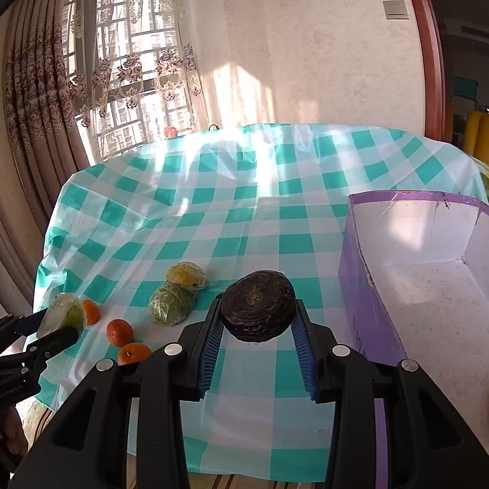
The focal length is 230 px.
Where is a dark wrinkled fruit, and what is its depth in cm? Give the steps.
Location: (258, 305)
Endpoints: (224, 324), (293, 290)
Size in the image = sqrt((293 - 224)^2 + (324 - 290)^2) = 77 px
Actual size ≈ 3.7 cm
Distance from the camera = focal length * actual size / size in the image = 230 * 3.7 / 77 = 11.1 cm
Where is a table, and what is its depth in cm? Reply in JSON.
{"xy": [256, 211], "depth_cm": 50.4}
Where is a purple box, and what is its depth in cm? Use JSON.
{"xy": [361, 293], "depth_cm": 16.8}
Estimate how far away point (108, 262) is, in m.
0.398
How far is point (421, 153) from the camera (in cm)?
38.1
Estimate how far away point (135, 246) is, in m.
0.449
